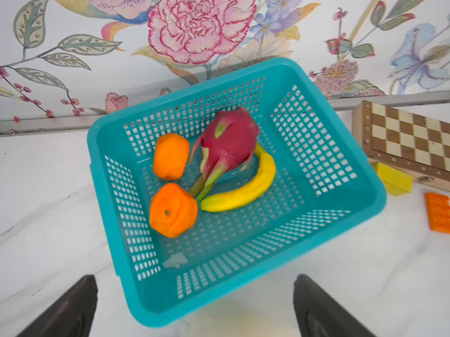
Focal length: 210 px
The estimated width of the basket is 35.7 centimetres.
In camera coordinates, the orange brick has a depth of 37.8 centimetres.
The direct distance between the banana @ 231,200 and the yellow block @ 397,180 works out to 29.3 centimetres.
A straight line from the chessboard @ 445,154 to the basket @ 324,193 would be 25.0 centimetres long.
